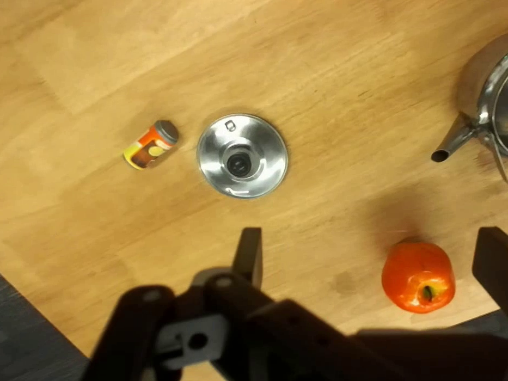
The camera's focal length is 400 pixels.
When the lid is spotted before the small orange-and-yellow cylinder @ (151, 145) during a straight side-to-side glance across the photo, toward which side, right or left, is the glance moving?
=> Left
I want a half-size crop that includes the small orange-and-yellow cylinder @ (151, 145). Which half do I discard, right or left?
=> Right
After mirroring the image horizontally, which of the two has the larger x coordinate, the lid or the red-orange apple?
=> The lid
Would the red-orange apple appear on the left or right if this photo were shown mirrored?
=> Left
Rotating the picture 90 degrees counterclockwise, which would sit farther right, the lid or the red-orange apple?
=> The red-orange apple
